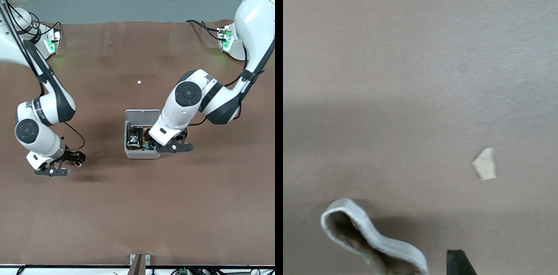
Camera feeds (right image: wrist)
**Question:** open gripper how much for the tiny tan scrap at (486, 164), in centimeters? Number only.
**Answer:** 1.2

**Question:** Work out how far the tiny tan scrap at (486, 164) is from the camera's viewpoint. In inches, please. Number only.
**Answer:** 7.8

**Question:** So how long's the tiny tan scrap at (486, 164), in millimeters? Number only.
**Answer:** 17

